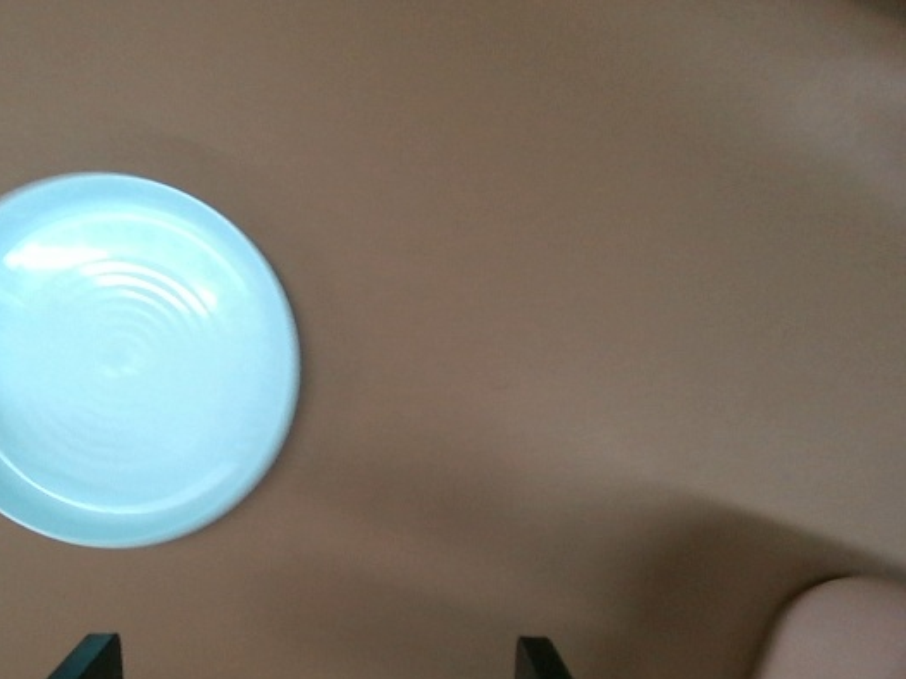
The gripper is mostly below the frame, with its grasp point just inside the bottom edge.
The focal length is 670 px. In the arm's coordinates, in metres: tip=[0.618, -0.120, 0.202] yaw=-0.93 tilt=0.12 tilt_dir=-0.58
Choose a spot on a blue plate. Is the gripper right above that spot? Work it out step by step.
Blue plate: at (105, 359)
Where the gripper would land: (299, 518)
Offset right in the image ≈ -0.099 m
Offset up in the image ≈ 0.089 m
Image right, in the arm's axes = (cos(yaw), sin(yaw)) = (cos(-0.93), sin(-0.93)) = (0.598, -0.802)
Image up, in the arm's axes = (-sin(yaw), cos(yaw)) = (0.802, 0.598)
Move = offset right * image right + offset up * image up = -0.099 * (0.598, -0.802) + 0.089 * (0.802, 0.598) = (0.012, 0.133) m
Target = tip + move = (0.618, -0.120) + (0.012, 0.133) = (0.630, 0.013) m
Distance to move = sqrt(0.012^2 + 0.133^2) = 0.134 m
Lined up (within 0.02 m)? 0.134 >= 0.02, so no
